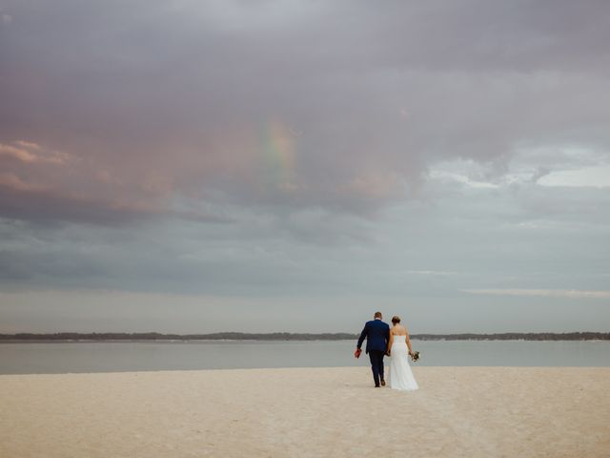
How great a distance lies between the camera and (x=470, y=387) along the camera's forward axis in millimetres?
21078

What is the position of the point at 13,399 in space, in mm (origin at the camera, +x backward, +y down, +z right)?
(-19500, 5279, -9035)

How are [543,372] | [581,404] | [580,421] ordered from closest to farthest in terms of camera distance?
[580,421] → [581,404] → [543,372]

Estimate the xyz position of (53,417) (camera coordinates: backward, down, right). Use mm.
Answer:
(-15648, 4687, -6254)

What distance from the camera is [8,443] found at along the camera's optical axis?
12328 mm

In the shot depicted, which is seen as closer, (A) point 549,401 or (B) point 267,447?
(B) point 267,447

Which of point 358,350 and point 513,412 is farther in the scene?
point 358,350

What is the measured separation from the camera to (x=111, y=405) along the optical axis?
18.0m

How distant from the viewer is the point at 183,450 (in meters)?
11.5

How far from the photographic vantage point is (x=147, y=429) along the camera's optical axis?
13.7 meters

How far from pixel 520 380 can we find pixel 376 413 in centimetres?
1036

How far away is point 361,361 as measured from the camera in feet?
203

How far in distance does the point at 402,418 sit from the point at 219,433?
171 inches

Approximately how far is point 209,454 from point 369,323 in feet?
37.8

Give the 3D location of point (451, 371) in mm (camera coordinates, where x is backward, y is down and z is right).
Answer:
(-28422, 6444, 6617)

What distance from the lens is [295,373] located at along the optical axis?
3002cm

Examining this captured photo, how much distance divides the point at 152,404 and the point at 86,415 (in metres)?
2.48

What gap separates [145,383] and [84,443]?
43.2ft

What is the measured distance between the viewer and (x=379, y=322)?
21781 mm

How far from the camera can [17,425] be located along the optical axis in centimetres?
1451

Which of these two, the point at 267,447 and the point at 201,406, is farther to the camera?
the point at 201,406

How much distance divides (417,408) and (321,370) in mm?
16011

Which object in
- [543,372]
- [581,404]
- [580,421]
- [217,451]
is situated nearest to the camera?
[217,451]
